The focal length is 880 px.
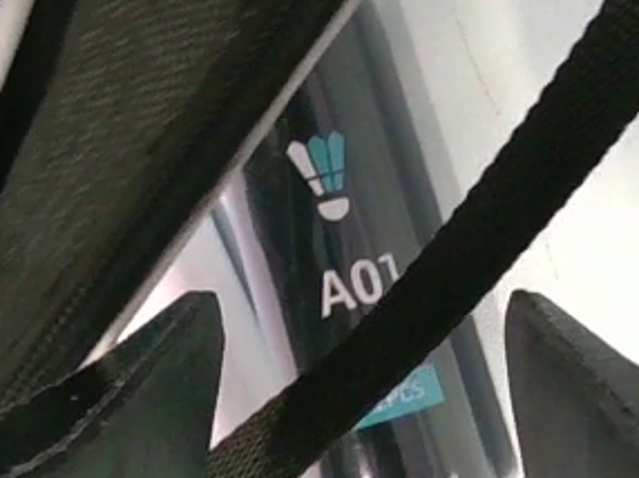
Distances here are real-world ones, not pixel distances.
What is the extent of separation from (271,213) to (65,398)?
8.32 inches

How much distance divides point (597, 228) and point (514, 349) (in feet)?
0.455

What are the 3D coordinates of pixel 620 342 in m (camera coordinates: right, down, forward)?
(0.092, 0.032, 0.264)

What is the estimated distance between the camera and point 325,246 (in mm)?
297

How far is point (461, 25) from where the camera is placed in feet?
0.996

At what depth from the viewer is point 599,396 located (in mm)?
94

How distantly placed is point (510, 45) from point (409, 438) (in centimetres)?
13.4

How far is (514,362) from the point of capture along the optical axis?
0.461 feet

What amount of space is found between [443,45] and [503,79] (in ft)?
0.101

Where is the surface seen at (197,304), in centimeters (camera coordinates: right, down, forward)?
(-1.9, 1.0, 13.5)

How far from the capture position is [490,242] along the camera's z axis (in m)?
0.114

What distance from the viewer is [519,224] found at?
4.43 inches

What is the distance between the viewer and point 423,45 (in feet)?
1.044

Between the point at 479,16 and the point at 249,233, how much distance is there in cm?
11.2

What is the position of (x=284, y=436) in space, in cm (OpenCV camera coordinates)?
(-0.6, 3.0, 13.3)

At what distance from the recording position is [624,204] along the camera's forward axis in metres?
0.256

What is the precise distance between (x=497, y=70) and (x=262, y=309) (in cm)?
12.0

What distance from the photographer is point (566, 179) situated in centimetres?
11.0
